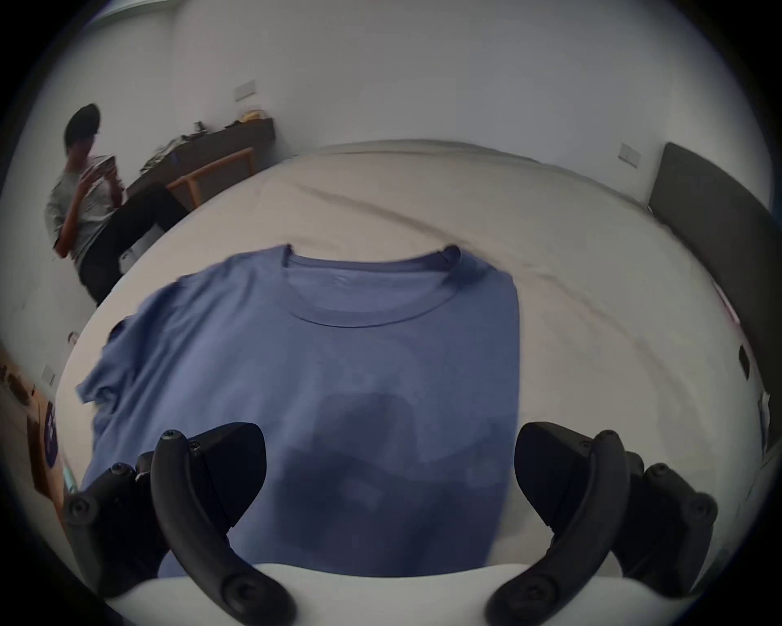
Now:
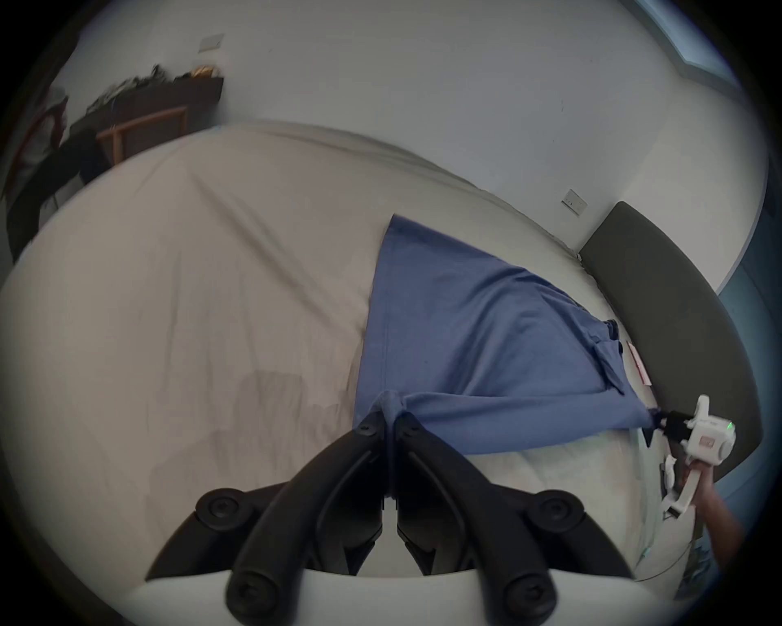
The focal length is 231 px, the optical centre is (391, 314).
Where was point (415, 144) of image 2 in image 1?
[473, 136]
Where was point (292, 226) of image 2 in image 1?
[432, 208]
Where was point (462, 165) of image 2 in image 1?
[522, 145]
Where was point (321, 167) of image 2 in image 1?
[415, 168]
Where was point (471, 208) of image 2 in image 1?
[549, 180]
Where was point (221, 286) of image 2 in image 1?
[404, 250]
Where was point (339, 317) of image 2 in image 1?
[513, 261]
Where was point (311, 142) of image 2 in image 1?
[386, 153]
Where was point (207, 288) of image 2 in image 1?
[390, 253]
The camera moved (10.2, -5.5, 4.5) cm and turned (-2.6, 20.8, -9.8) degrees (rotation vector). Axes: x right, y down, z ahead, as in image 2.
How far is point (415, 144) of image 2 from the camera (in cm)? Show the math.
Same point in image 1: (473, 136)
Lens distortion: too large to triangulate
Depth by eye ~ 87.1 cm
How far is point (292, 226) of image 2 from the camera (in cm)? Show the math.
Same point in image 1: (432, 208)
Lens distortion: too large to triangulate
Depth by eye ~ 27.5 cm
